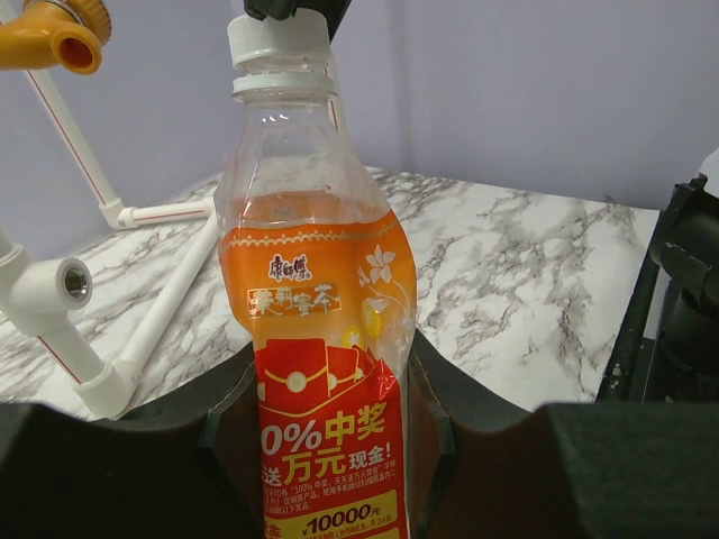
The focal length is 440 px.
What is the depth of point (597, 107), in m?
0.56
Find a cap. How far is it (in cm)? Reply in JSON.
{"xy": [298, 36], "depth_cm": 11.7}
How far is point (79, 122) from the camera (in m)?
0.64
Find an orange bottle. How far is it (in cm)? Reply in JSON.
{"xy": [318, 264], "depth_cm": 10.6}
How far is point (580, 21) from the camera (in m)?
0.52
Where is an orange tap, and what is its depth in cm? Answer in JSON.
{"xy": [63, 33], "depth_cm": 21.2}
